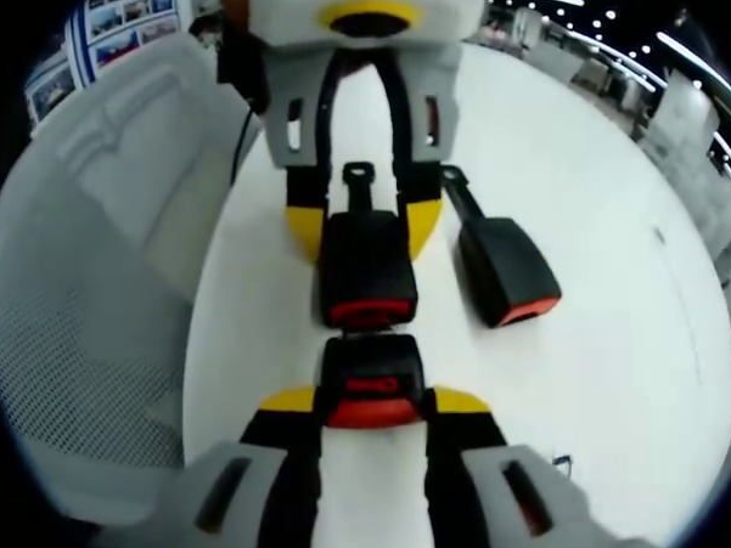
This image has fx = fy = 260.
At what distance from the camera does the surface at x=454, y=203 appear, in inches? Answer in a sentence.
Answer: Relative to the camera, the surface at x=454, y=203 sits at a depth of 7.8 inches.
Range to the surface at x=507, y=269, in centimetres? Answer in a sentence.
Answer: The camera is separated from the surface at x=507, y=269 by 13.2 centimetres.
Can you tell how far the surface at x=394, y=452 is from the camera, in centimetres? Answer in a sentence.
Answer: The surface at x=394, y=452 lies at roughly 10.9 centimetres from the camera.
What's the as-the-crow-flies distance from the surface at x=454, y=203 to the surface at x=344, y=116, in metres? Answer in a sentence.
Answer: The surface at x=454, y=203 and the surface at x=344, y=116 sit about 0.195 metres from each other.
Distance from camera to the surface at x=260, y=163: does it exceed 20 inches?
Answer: No
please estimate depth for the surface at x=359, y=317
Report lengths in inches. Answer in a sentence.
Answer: From the viewpoint of this photo, the surface at x=359, y=317 is 5.1 inches away.
